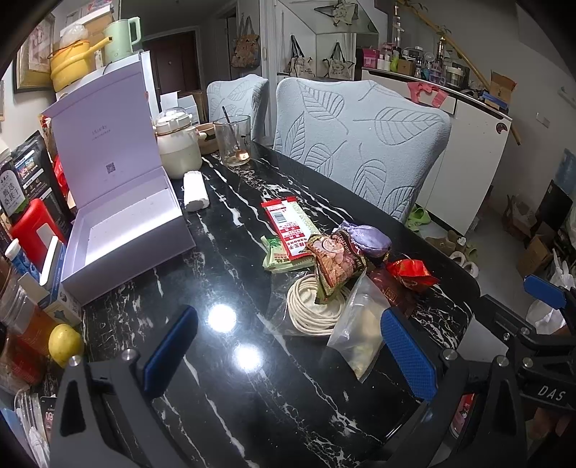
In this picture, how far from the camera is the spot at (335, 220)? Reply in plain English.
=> 34.1 cm.
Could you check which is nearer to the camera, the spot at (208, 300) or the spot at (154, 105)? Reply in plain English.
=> The spot at (208, 300), I think.
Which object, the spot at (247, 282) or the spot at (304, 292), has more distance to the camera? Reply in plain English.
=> The spot at (247, 282) lies farther out.
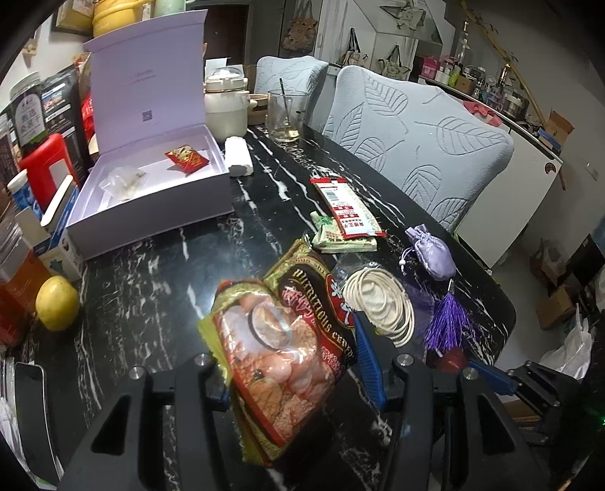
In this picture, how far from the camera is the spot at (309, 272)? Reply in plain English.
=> 10.0 cm.
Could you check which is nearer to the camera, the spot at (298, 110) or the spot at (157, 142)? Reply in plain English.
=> The spot at (157, 142), I think.
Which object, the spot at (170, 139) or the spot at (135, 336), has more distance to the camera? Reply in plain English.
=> The spot at (170, 139) lies farther out.
